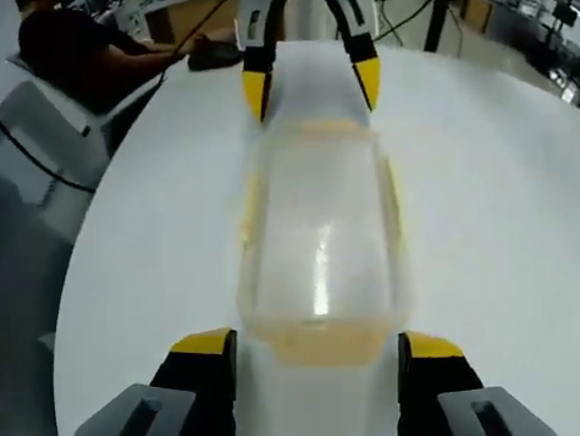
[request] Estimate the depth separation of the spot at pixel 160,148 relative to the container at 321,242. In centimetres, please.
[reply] 7.1 centimetres.
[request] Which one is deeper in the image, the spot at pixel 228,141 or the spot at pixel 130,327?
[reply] The spot at pixel 228,141.
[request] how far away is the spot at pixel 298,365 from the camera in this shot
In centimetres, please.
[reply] 13.6 centimetres.
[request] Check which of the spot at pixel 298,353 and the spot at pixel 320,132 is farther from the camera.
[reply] The spot at pixel 320,132.
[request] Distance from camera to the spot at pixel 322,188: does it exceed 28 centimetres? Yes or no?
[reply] No.
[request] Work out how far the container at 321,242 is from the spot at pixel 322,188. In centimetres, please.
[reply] 4.6 centimetres.
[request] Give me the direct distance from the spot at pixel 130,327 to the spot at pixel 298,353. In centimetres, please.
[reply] 12.6 centimetres.
